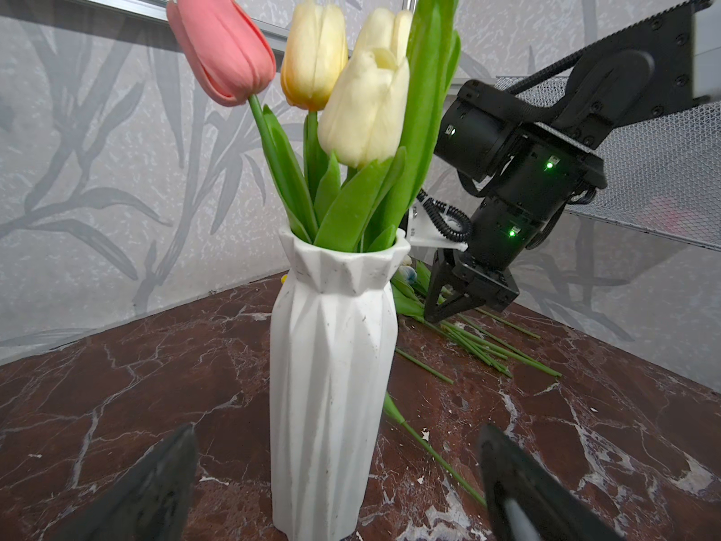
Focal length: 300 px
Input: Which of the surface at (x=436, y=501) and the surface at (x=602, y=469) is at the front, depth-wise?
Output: The surface at (x=436, y=501)
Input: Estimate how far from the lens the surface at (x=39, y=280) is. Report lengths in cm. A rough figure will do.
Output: 37 centimetres
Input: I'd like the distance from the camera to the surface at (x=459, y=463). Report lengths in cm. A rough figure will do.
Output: 33 centimetres
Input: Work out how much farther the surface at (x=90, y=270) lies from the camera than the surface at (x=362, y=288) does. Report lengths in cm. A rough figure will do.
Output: 26 centimetres
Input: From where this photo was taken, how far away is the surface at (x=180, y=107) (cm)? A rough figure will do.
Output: 43 centimetres
